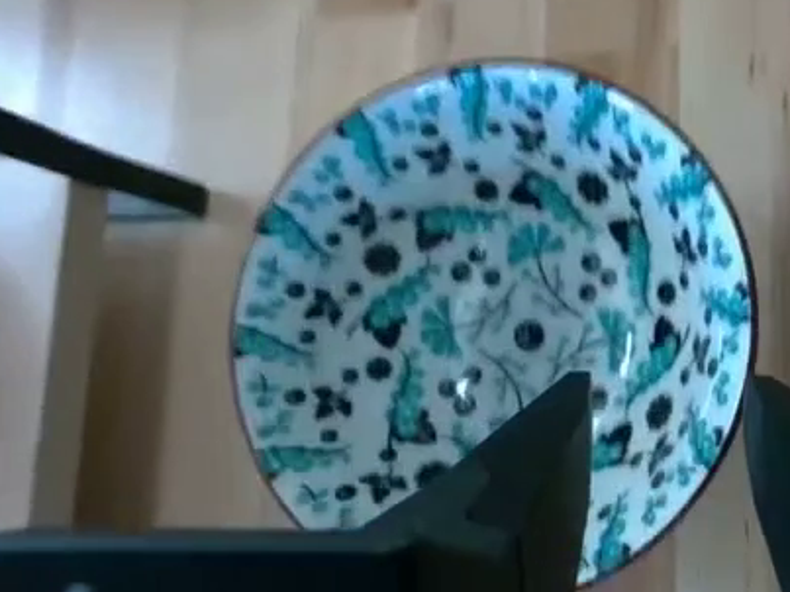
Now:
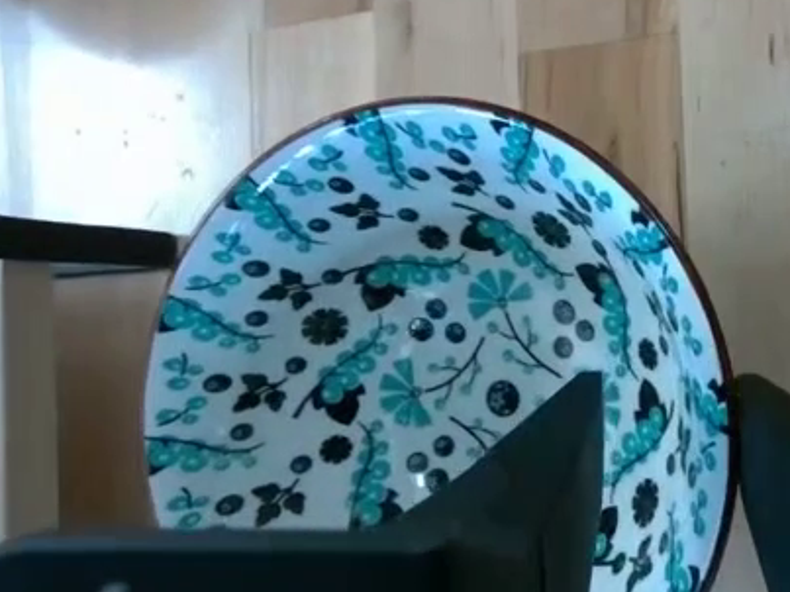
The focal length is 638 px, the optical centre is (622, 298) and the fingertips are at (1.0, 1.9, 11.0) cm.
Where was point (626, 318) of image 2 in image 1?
[648, 264]
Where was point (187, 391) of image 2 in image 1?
[272, 291]
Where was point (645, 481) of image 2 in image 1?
[659, 396]
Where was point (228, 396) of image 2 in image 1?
[301, 304]
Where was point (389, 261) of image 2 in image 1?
[445, 209]
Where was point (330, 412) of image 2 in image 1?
[376, 336]
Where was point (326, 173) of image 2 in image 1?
[421, 116]
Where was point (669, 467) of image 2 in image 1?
[684, 379]
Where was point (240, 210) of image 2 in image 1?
[346, 138]
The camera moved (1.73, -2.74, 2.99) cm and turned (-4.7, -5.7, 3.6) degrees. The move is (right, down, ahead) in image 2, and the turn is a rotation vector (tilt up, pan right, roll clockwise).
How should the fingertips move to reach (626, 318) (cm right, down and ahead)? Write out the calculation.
Same point in image 1: (648, 264)
Lens distortion: small
With the camera's turn undone = (648, 264) rotated by (4.7, 5.7, -3.6) degrees = (709, 207)
Parallax in y = 207 - 318 = -111 px
Pixels from centre = 207 - 298 = -91 px
Depth = (focal length * move down - pixels from centre * move ahead) / parallax = (638 * (-2.74) - (-91) * 2.99) / (-111) = (-1748.12 - (-272.09)) / (-111) = -1476.03 / (-111) = 13.3 cm
Right of the camera = (x - centre x) * depth / focal length = (626 - 622) * 13.3 / 638 = 0.1 cm
Down from the camera = (y - centre y) * depth / focal length = (318 - 298) * 13.3 / 638 = 0.4 cm
Offset = (right, down, depth) - fingertips = (0.1, 0.4, 13.3) - (1.0, 1.9, 11.0) = (-0.9, -1.5, 2.3) cm
If I closed now, would that point be between the fingertips? no
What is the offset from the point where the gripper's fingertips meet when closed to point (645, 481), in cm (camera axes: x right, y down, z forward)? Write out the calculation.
Same point in image 1: (659, 396)
Lens distortion: small
With the camera's turn undone = (659, 396) rotated by (4.7, 5.7, -3.6) degrees = (727, 339)
Parallax in y = 339 - 481 = -142 px
Pixels from centre = 339 - 298 = 41 px
Depth = (focal length * move down - pixels from centre * move ahead) / parallax = (638 * (-2.74) - 41 * 2.99) / (-142) = (-1748.12 - 122.59) / (-142) = -1870.71 / (-142) = 13.2 cm
Right of the camera = (x - centre x) * depth / focal length = (645 - 622) * 13.2 / 638 = 0.5 cm
Down from the camera = (y - centre y) * depth / focal length = (481 - 298) * 13.2 / 638 = 3.8 cm
Offset = (right, down, depth) - fingertips = (0.5, 3.8, 13.2) - (1.0, 1.9, 11.0) = (-0.5, 1.9, 2.2) cm
If I closed now, would that point be between the fingertips? no
